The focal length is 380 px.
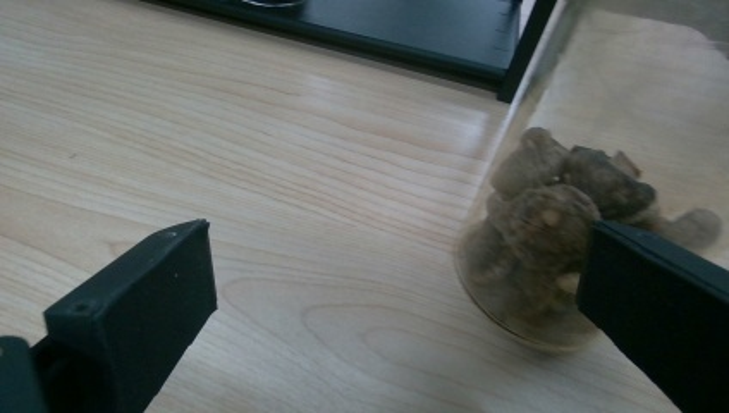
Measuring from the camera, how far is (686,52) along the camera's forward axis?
7.6 centimetres

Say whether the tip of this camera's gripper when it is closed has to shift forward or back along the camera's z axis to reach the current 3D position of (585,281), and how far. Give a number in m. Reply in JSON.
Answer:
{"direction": "back", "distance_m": 0.026}

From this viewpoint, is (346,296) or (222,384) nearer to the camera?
(222,384)

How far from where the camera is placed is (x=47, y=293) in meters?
0.121

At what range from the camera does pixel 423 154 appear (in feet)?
0.643

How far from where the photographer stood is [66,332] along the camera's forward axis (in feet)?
0.172

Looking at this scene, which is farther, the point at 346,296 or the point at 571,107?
the point at 346,296

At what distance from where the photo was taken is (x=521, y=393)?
4.60 inches

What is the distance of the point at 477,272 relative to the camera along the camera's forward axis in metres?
0.132

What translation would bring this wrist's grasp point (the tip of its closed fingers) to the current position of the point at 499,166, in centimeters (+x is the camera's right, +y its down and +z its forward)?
(3.5, -1.9, 0.8)

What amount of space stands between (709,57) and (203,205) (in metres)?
0.160

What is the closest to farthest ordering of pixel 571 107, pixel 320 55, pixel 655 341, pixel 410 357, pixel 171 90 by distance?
pixel 655 341, pixel 571 107, pixel 410 357, pixel 171 90, pixel 320 55

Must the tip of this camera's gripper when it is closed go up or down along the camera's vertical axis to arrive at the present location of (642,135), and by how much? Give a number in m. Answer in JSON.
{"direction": "up", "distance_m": 0.023}

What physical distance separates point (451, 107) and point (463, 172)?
0.062 m

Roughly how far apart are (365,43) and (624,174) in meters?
0.203

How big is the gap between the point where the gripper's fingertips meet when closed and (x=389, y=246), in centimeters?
4.0

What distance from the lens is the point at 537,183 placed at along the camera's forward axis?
106 millimetres

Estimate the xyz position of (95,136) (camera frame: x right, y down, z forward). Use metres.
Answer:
(-0.128, -0.033, 0.176)

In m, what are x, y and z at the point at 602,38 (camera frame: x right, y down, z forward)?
(0.056, -0.039, 0.086)

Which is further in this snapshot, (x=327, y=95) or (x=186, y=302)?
(x=327, y=95)

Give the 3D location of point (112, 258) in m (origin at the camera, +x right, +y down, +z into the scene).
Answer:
(-0.090, 0.019, 0.133)

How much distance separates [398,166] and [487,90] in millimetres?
111

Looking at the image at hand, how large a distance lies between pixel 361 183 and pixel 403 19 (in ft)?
0.619

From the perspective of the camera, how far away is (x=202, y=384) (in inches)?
4.26

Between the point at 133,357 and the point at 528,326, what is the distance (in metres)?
0.113

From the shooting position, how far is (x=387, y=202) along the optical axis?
0.552 feet

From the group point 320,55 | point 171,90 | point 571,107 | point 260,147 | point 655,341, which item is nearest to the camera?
point 655,341
